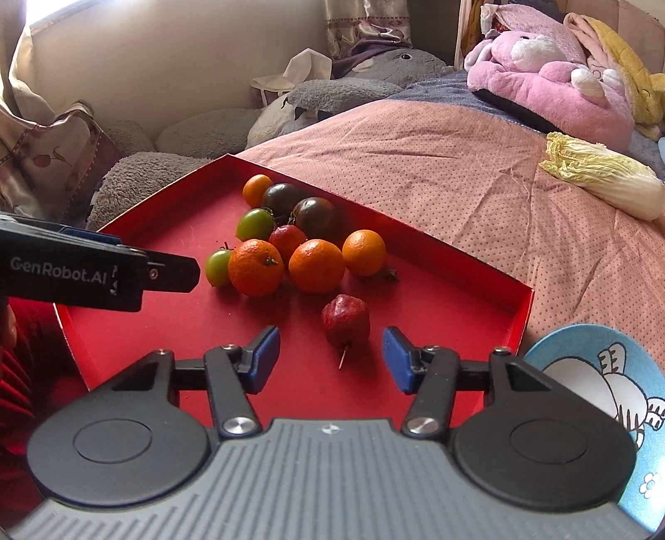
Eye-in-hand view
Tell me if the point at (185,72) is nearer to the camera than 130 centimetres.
yes
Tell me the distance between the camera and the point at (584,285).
approximately 22.2 centimetres
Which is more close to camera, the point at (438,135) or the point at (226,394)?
the point at (226,394)
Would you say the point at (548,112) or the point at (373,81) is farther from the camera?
the point at (373,81)
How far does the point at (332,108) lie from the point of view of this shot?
approximately 76.9 centimetres
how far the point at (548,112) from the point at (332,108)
approximately 55.4 centimetres
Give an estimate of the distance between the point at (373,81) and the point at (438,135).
approximately 64.0 centimetres
